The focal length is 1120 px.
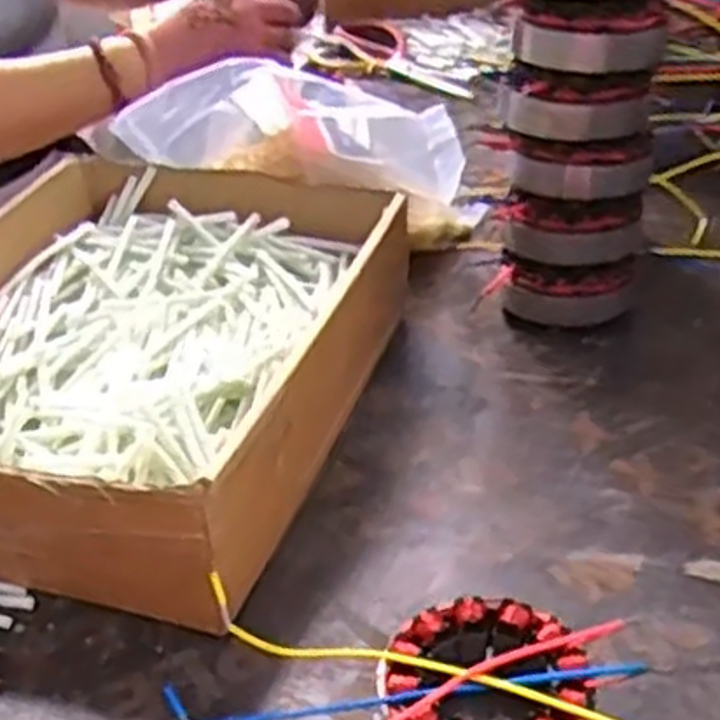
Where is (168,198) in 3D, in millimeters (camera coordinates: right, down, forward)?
(-127, -106, 743)

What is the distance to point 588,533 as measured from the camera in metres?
0.569

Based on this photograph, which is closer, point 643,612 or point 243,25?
point 643,612

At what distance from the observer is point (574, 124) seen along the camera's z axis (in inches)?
26.36

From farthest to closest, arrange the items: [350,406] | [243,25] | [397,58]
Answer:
[397,58] → [243,25] → [350,406]

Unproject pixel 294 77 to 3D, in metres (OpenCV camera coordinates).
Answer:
(-0.044, -0.184, 0.751)

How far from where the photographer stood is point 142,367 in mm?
612

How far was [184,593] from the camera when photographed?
490mm

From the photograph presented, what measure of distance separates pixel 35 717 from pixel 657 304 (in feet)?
1.546

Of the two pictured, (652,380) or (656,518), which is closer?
(656,518)

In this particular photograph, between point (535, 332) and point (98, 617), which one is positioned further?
point (535, 332)

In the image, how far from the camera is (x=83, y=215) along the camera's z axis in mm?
754

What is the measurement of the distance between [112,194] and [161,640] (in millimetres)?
358

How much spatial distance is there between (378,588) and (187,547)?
0.350 feet

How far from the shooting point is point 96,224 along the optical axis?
2.448ft

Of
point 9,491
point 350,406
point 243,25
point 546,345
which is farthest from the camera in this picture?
point 243,25

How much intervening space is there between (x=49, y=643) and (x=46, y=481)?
0.290 feet

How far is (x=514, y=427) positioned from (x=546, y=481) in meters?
0.051

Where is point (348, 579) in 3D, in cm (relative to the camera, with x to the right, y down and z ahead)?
(-0.6, 10.8, 54.4)

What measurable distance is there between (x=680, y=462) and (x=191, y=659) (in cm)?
28.6

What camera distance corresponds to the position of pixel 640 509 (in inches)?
22.93

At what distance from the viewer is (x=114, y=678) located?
19.35 inches

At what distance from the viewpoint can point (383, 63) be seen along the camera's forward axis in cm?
110.3
